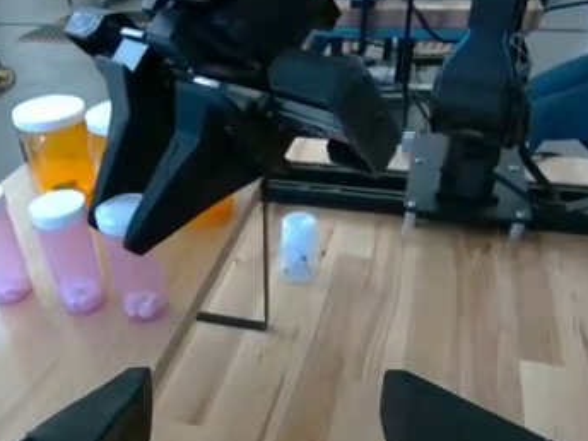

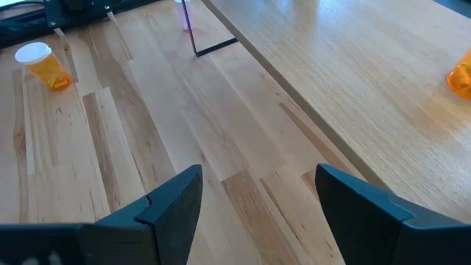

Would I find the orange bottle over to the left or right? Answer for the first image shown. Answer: left
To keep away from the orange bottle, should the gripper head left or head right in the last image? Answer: right
